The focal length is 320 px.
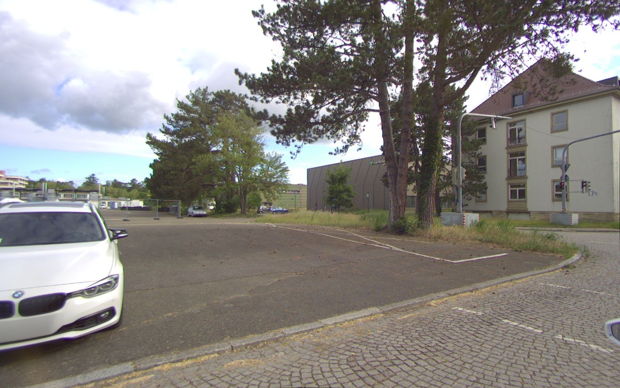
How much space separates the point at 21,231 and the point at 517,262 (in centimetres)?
1030

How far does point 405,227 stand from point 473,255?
559 cm

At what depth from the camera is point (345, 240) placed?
11650 mm

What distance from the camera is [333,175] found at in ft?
148

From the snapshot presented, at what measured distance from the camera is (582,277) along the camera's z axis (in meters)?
6.88

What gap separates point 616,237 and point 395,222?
10.2m

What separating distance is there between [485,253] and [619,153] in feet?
111

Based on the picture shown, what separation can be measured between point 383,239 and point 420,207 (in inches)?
162

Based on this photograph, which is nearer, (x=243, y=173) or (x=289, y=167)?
(x=243, y=173)

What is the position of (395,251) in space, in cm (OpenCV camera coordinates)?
(246, 157, 944)

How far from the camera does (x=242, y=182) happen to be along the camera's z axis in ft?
132

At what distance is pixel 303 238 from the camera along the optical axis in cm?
1196

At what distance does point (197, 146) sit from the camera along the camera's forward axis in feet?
145

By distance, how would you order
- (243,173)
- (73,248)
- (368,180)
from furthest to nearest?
(368,180) > (243,173) > (73,248)

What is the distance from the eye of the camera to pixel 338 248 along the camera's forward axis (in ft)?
32.6

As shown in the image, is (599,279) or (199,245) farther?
(199,245)

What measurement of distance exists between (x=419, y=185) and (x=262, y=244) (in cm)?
874

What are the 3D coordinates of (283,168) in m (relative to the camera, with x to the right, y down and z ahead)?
(-3.87, -3.62, 42.64)

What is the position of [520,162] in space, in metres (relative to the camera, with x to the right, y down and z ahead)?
(26.21, -4.09, 40.15)

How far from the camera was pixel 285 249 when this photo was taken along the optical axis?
31.2 feet

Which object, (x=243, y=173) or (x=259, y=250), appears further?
(x=243, y=173)

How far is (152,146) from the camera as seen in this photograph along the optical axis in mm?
44419

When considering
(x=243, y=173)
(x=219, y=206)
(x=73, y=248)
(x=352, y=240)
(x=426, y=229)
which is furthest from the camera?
(x=219, y=206)
